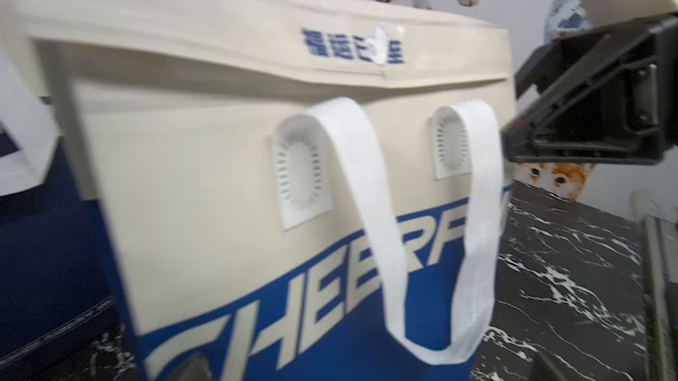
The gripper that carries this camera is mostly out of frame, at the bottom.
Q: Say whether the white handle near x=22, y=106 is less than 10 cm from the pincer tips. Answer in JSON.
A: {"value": false}
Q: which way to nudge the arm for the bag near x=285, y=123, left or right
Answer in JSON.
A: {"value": "left"}
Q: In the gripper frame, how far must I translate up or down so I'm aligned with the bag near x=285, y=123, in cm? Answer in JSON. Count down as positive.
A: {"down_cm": -5.9}
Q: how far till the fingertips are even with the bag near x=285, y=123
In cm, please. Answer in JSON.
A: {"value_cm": 3.6}
